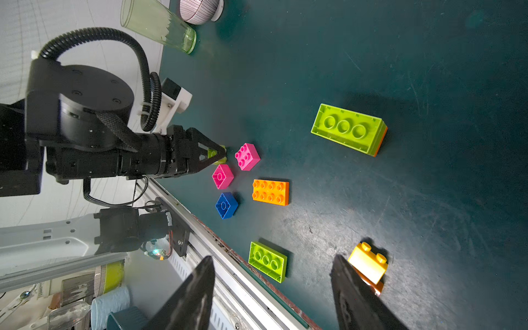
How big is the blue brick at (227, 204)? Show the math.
Actual span ~ 4.1 cm
Opposite edges: (217, 211), (235, 199)
Span in pixels = sqrt((235 - 217)**2 + (211 - 199)**2) = 22 px
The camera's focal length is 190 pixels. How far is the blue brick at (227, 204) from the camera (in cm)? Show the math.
Depth = focal length * actual span / span in pixels = 190 * 4.1 / 22 = 35.4 cm
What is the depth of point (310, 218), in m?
0.249
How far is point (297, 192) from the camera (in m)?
0.264
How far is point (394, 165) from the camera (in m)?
0.194
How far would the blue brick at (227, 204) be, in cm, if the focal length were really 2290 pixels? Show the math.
Depth = focal length * actual span / span in pixels = 2290 * 4.1 / 22 = 426.8 cm
